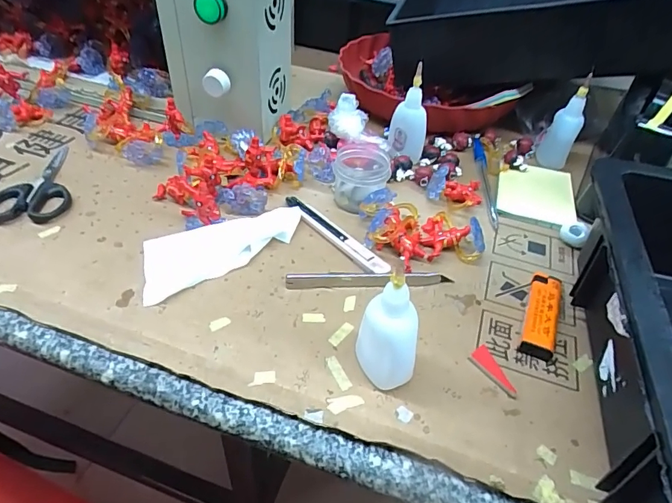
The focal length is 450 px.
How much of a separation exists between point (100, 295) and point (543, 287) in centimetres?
34.4

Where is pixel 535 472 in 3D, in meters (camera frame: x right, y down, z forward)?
(0.117, 0.130, 0.267)

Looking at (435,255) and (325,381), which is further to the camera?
(435,255)

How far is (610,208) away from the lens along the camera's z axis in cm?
31.1

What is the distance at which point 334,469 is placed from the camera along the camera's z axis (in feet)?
0.895

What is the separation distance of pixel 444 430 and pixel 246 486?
0.667 meters

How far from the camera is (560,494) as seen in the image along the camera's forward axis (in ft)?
0.848

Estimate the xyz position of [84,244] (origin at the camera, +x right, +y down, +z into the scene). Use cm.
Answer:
(-21.7, -0.6, 39.0)

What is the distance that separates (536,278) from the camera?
1.238ft

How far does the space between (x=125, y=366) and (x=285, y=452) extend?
0.126 m

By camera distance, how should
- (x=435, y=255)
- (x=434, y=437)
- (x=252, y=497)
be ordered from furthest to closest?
(x=252, y=497) → (x=435, y=255) → (x=434, y=437)

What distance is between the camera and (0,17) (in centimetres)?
67.6

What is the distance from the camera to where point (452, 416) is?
28.8 centimetres

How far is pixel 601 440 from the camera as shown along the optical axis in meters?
0.283

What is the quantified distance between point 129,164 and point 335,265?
26.2cm

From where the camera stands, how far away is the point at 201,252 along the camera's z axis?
15.00 inches

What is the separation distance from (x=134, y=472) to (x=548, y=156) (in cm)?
87.0

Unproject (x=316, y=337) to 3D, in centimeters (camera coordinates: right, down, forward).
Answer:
(-1.4, 6.2, 32.7)

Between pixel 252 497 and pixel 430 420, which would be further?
pixel 252 497

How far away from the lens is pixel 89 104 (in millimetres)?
571

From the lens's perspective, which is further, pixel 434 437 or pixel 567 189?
pixel 567 189

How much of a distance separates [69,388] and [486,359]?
123.4 cm

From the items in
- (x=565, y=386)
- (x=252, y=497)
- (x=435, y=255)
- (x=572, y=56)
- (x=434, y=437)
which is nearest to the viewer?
(x=434, y=437)
